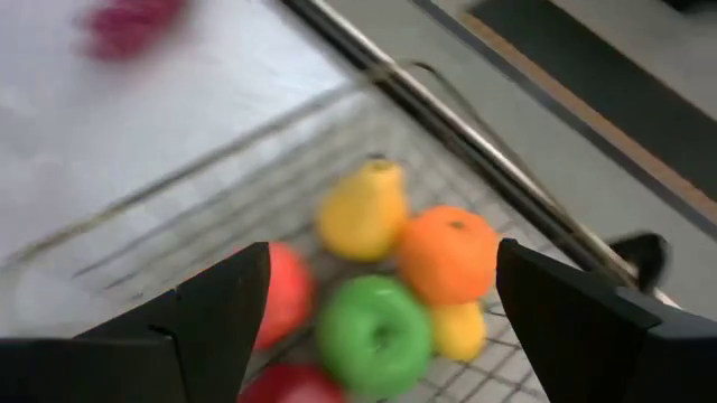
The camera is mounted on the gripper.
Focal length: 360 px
depth order pixel <595, 63> vs the green apple at <372, 328> - farther ... pixel <595, 63>
more distant of pixel <605, 24> / the yellow pear at <364, 209> ... pixel <605, 24>
the yellow pear at <364, 209> ↔ the green apple at <372, 328> distance ... 3 inches
pixel <134, 190> distance from pixel <605, 24> ... 87 inches
pixel <210, 73> distance from lens ... 15 inches
pixel <632, 157> ↔ pixel <443, 227> distance ... 67 inches
lens-to-pixel <327, 97> distance ... 15 inches
